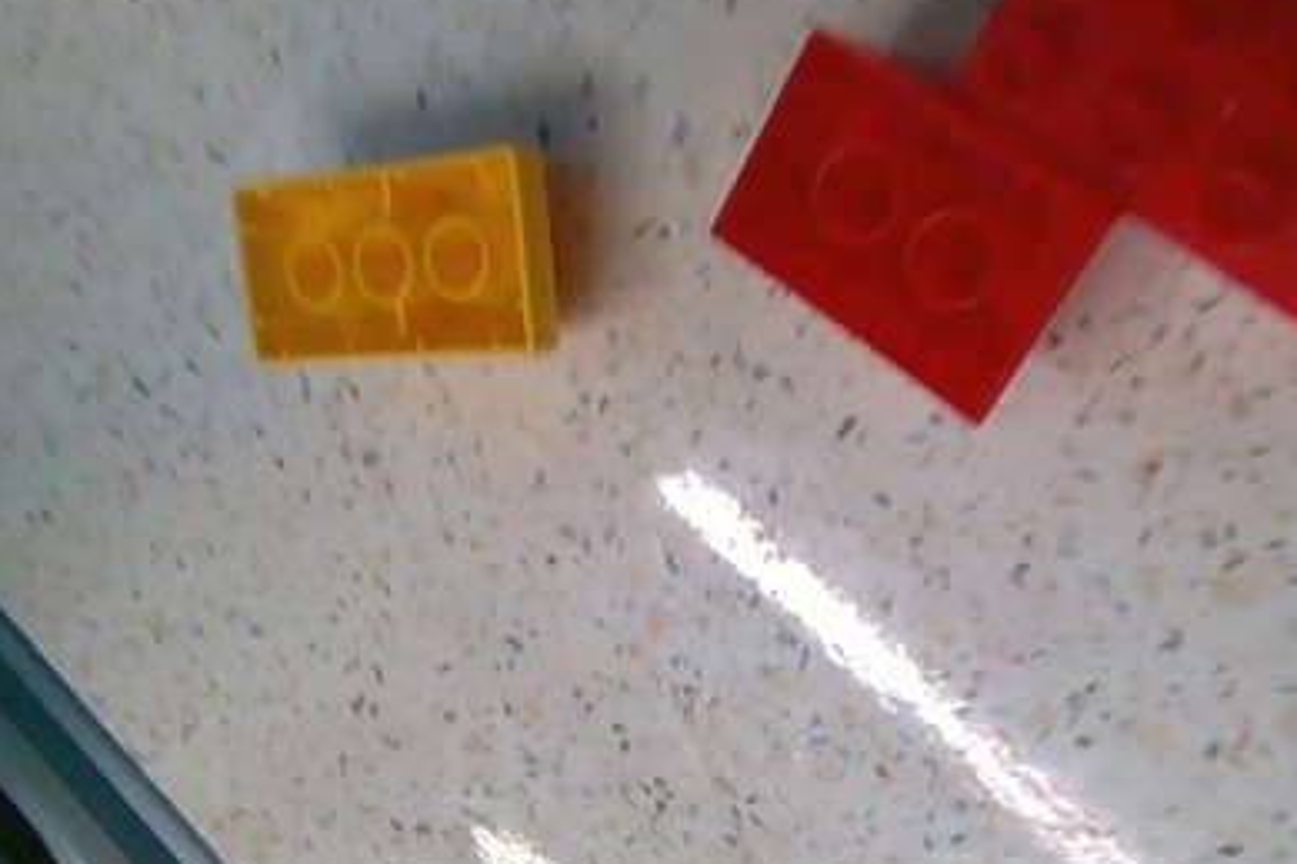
- the orange-yellow brick width, estimated: 3.1 centimetres.
- the bare table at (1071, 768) camera range: 20.1 centimetres.
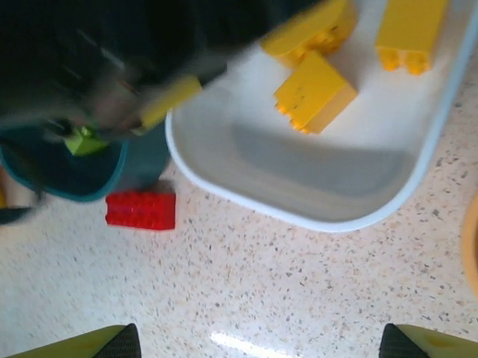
- the red lego width, estimated: 3.3 centimetres.
- the dark teal tray at (68, 173) camera range: 35.3 centimetres.
